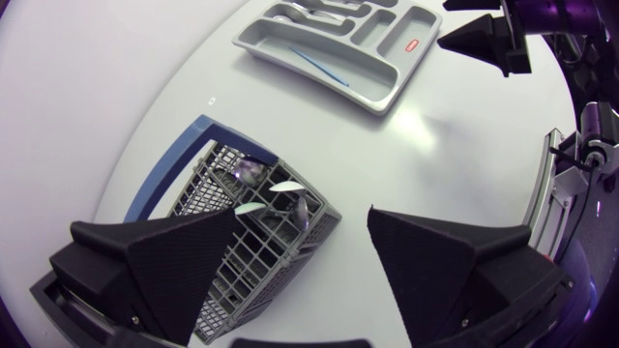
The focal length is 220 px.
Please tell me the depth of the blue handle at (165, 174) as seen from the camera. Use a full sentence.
Along the camera's viewing axis, the blue handle at (165, 174) is 11.6 centimetres out.
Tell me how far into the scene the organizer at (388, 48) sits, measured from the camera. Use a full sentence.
Along the camera's viewing axis, the organizer at (388, 48) is 33.3 centimetres out.
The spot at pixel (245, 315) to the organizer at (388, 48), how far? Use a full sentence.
The spot at pixel (245, 315) and the organizer at (388, 48) sit about 44.7 centimetres from each other.
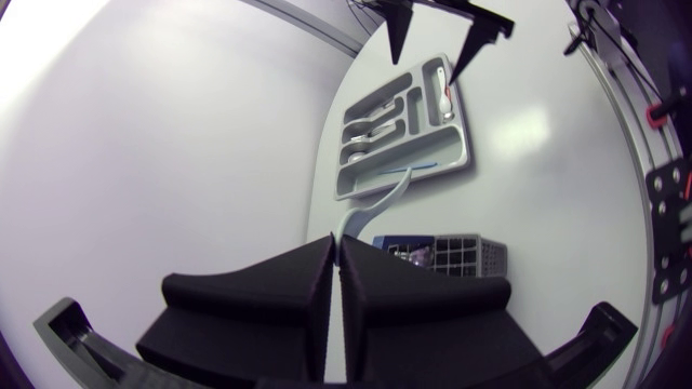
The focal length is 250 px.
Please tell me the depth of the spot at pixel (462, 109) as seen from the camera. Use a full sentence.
Along the camera's viewing axis, the spot at pixel (462, 109) is 42.8 centimetres out.
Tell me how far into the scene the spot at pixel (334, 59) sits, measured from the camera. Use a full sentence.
Along the camera's viewing axis, the spot at pixel (334, 59) is 114.9 centimetres out.
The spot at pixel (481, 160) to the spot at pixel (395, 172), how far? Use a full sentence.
The spot at pixel (481, 160) and the spot at pixel (395, 172) sit about 21.5 centimetres from each other.
